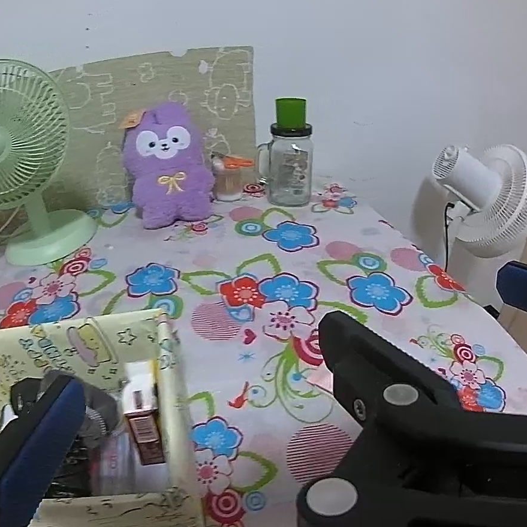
Question: If both were the same real size, which would look smaller in the photo: the purple plush toy or the green desk fan?
Answer: the purple plush toy

Question: If a gripper meant to grasp the rightmost of the green desk fan or the purple plush toy in the image slipped onto the other one, which did it end up grasping?
Answer: the green desk fan

Question: To start with the rightmost of the two items in the image, which should the arm pick up, the green desk fan or the purple plush toy?
Answer: the purple plush toy

Question: Turning the camera which way, left or right, would fail to move the small carton near (142, 422) toward the centre of the frame?
Answer: right

